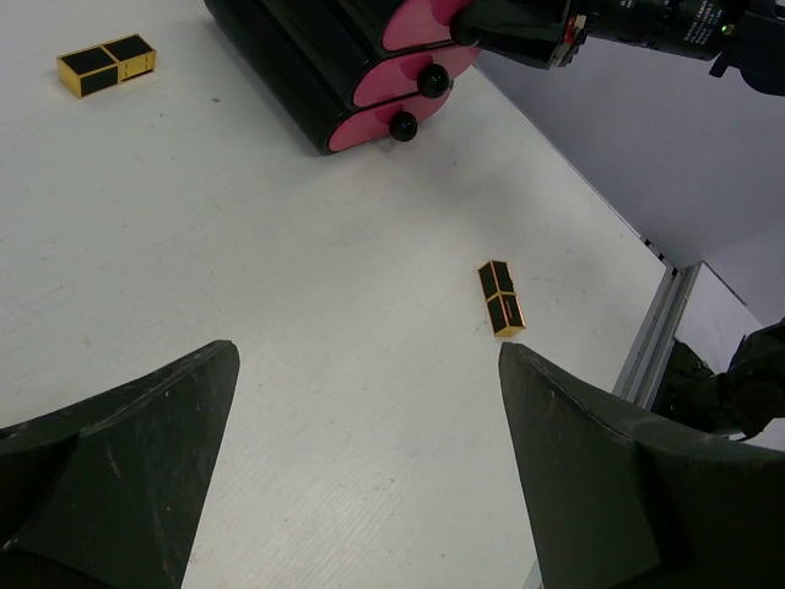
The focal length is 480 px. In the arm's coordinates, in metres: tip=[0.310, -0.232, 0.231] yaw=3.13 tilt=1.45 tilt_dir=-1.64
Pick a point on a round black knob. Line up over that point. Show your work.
Round black knob: pixel (405, 122)
Going straight down, the gripper lands at: (233, 478)
Offset right in the picture ~ 0.103 m
Offset up in the picture ~ 0.343 m
Picture right, in the arm's axes = (cos(yaw), sin(yaw)) = (cos(3.13), sin(3.13)) = (-1.000, 0.012)
Picture up, in the arm's axes = (-sin(yaw), cos(yaw)) = (-0.012, -1.000)
Move = offset right * picture right + offset up * picture up = 0.103 * (-1.000, 0.012) + 0.343 * (-0.012, -1.000) = (-0.107, -0.342) m
Target = tip + move = (0.310, -0.232) + (-0.107, -0.342) = (0.203, -0.574) m
Length of the move = sqrt((-0.107)**2 + (-0.342)**2) = 0.358 m
Lined up to begin with (within 0.02 m)? 0.358 >= 0.02, so no
